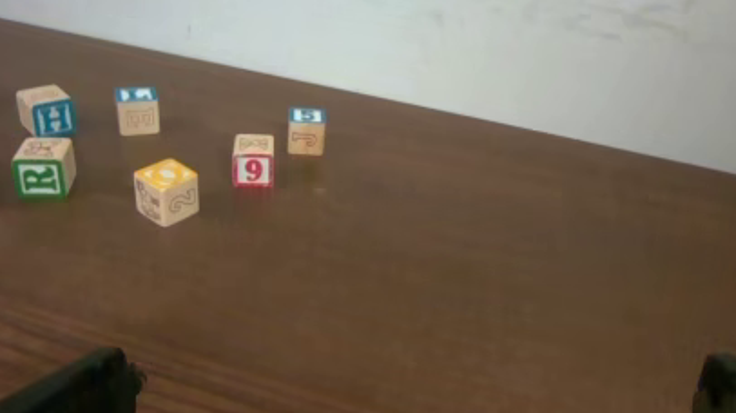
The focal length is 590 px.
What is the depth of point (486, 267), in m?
0.41
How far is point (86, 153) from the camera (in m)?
0.46
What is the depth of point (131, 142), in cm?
48.0
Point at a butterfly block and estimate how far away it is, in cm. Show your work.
Position in the image: (165, 182)
Endpoints: (166, 160), (166, 225)
Apparent span = 225 - 160 = 65 px
Real span ≈ 4.4 cm
Depth = focal length · real span / apparent span = 590 · 4.4 / 65 = 39.9 cm
